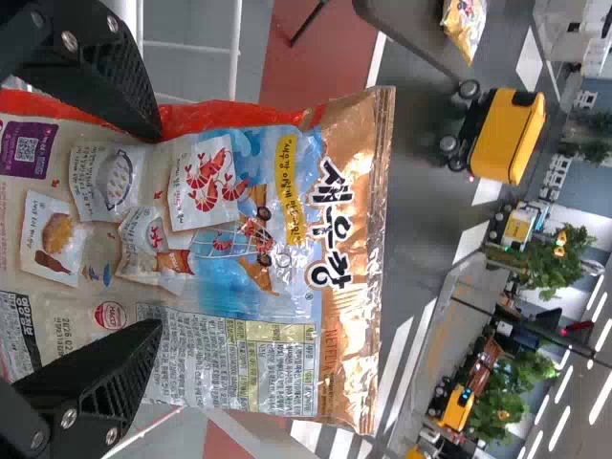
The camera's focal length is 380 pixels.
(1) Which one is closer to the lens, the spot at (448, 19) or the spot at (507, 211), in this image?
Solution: The spot at (448, 19).
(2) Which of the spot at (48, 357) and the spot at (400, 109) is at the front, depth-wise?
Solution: The spot at (48, 357).
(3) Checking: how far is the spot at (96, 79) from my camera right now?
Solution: About 4.7 in.
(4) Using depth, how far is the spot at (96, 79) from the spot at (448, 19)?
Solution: About 38.5 in.
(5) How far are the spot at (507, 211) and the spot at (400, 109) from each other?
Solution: About 203.6 in.
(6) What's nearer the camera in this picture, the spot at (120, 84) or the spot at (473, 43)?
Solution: The spot at (120, 84).
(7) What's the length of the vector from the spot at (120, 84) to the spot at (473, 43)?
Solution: About 43.7 in.
